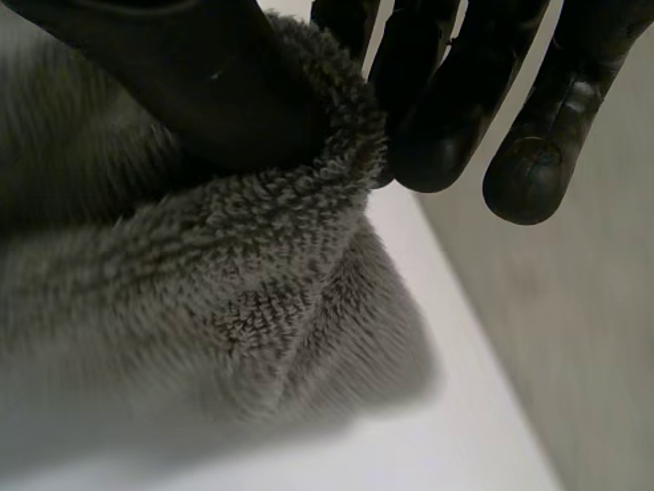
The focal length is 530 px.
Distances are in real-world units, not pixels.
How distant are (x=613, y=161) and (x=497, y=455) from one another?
0.32 m

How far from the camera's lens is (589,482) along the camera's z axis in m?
0.56

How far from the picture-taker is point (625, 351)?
1.760ft

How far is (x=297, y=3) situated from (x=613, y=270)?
491 mm

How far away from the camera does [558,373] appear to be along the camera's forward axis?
57.2cm

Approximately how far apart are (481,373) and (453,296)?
9.2cm

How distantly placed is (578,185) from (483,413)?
26.5 centimetres

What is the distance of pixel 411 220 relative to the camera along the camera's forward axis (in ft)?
1.99

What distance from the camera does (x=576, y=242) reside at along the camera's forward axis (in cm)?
55.9

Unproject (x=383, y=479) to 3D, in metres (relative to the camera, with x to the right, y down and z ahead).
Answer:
(0.036, 0.146, 0.330)

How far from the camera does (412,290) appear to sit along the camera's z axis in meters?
0.50

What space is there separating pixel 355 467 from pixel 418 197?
403 millimetres

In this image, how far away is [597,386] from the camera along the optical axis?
552 millimetres

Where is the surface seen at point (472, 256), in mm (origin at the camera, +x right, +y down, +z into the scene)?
(175, 13, 622)

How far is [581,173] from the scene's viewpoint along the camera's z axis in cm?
55.4

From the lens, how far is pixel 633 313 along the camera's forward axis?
53.1cm

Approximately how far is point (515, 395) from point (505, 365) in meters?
0.04

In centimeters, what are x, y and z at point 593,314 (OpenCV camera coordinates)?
(28.9, 7.5, 55.2)
